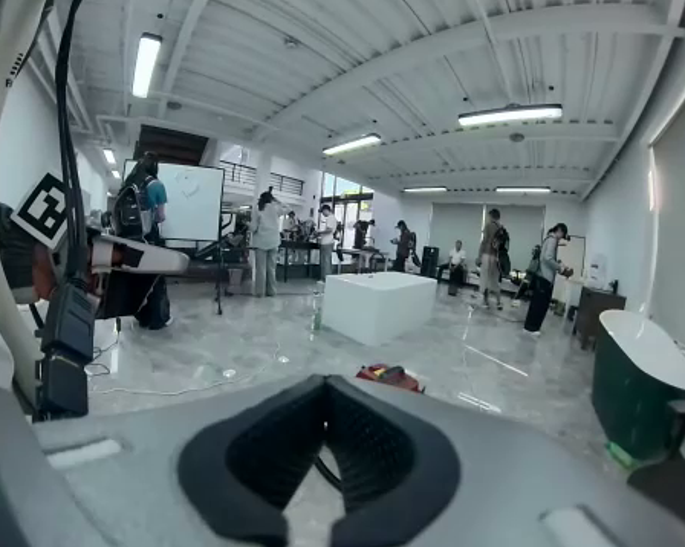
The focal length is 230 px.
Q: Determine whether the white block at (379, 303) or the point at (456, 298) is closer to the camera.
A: the white block at (379, 303)
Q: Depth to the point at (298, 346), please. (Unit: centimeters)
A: about 201.9 cm
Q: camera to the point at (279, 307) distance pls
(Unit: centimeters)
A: about 303.0 cm
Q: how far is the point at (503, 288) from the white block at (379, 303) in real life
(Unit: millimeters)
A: about 5776 mm
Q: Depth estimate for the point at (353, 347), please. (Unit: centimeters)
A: about 213.3 cm
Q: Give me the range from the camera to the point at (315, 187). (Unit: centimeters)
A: about 564.6 cm
